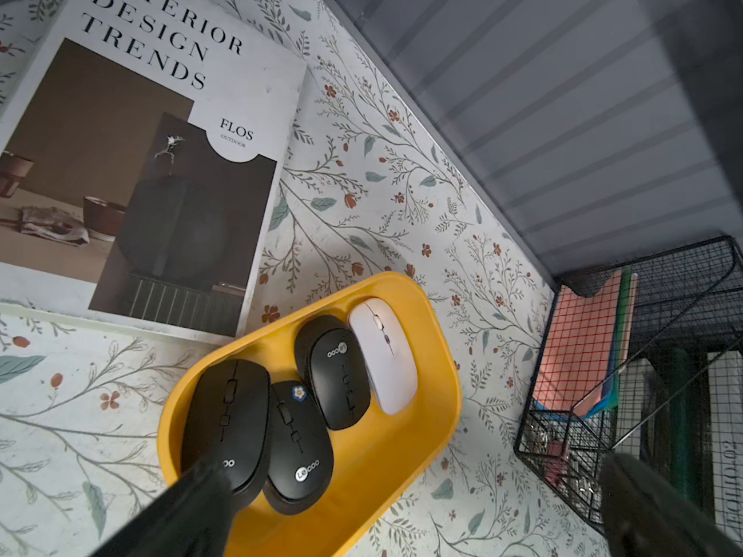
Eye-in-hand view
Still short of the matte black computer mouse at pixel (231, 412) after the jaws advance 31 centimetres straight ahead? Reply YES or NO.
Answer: NO
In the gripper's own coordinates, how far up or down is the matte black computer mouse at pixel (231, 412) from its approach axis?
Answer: Move the gripper 13.3 centimetres down.
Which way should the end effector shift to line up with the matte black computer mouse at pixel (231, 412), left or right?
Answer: The matte black computer mouse at pixel (231, 412)? left.
